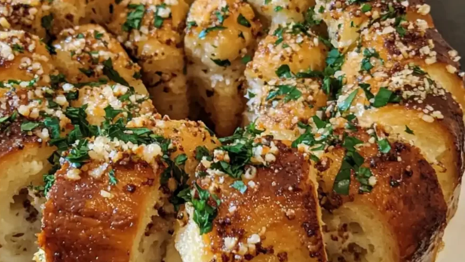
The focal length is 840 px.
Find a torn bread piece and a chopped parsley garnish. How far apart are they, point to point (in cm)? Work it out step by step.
Torn bread piece: at (250, 250), depth: about 27.5 cm
Chopped parsley garnish: at (353, 166), depth: about 29.3 cm
Gap across the image: about 4.6 cm
Depth gap = 29.3 - 27.5 = 1.8 cm
Total distance = sqrt(gap across the image^2 + depth gap^2) = sqrt(4.6^2 + 1.8^2) = 4.9 cm
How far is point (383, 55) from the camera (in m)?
0.33
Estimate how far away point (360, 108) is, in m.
0.32
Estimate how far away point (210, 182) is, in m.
0.29
